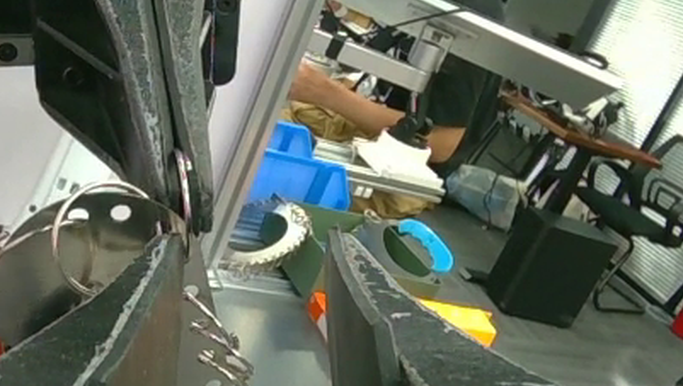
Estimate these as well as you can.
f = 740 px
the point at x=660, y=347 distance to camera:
11.7 feet.
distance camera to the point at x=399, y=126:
5.0 feet.
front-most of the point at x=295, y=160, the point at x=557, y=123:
The point at x=295, y=160.
